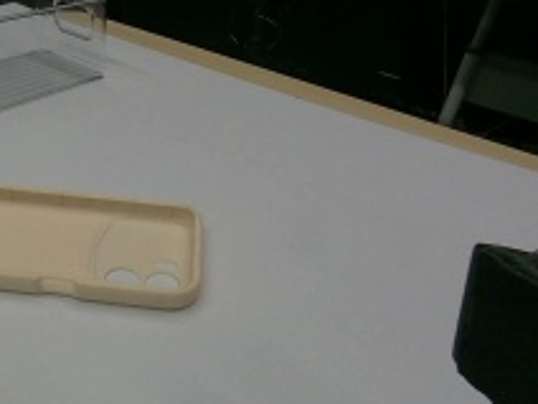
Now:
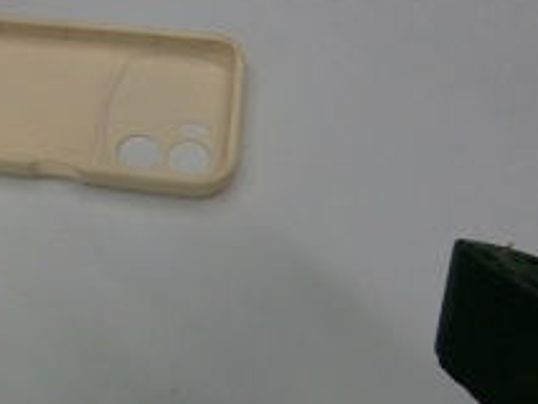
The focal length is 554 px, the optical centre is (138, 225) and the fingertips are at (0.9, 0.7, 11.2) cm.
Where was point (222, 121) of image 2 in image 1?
[187, 258]
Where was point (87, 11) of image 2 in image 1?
[80, 189]
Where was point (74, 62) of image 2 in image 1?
[71, 219]
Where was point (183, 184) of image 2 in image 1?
[160, 295]
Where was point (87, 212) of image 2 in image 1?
[81, 319]
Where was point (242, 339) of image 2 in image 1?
out of view
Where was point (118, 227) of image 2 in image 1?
[107, 328]
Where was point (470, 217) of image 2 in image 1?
[397, 322]
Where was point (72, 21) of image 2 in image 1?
[70, 192]
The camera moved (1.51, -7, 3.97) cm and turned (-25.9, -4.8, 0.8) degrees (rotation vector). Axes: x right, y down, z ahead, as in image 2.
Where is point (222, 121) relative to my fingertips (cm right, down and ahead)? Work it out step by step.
Match in image 1: (187, 258)
Lens distortion: small
Corrected for the turn = (187, 258) rotated by (25.9, 4.8, -0.8) degrees = (240, -7)
Disparity in y = -7 - 121 = -128 px
Pixels from centre = -7 - 225 = -232 px
Depth = (focal length * move down - pixels from centre * move ahead) / disparity = (554 * (-7) - (-232) * 3.97) / (-128) = (-3878 - (-921.04)) / (-128) = -2956.96 / (-128) = 23.1 cm
Right of the camera = (x - centre x) * depth / focal length = (222 - 138) * 23.1 / 554 = 3.5 cm
Down from the camera = (y - centre y) * depth / focal length = (121 - 225) * 23.1 / 554 = -4.3 cm
From the fingertips = (right, down, depth) - fingertips = (3.5, -4.3, 23.1) - (0.9, 0.7, 11.2) = (2.6, -5.0, 11.9) cm
Between the fingers? no
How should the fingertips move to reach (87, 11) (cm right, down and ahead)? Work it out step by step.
Match in image 1: (80, 189)
Lens distortion: small
Corrected for the turn = (80, 189) rotated by (25.9, 4.8, -0.8) degrees = (120, -88)
Disparity in y = -88 - 11 = -99 px
Pixels from centre = -88 - 225 = -313 px
Depth = (focal length * move down - pixels from centre * move ahead) / disparity = (554 * (-7) - (-313) * 3.97) / (-99) = (-3878 - (-1242.61)) / (-99) = -2635.39 / (-99) = 26.6 cm
Right of the camera = (x - centre x) * depth / focal length = (87 - 138) * 26.6 / 554 = -2.4 cm
Down from the camera = (y - centre y) * depth / focal length = (11 - 225) * 26.6 / 554 = -10.3 cm
From the fingertips = (right, down, depth) - fingertips = (-2.4, -10.3, 26.6) - (0.9, 0.7, 11.2) = (-3.3, -11.0, 15.4) cm
Between the fingers? no
